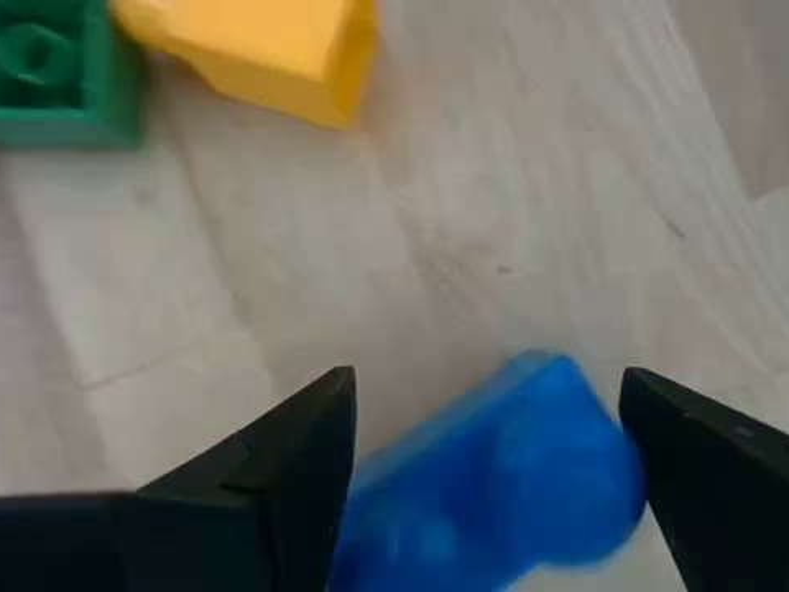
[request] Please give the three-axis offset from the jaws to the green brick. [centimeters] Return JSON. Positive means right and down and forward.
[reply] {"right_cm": -10.6, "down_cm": -6.4, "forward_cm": 3.7}
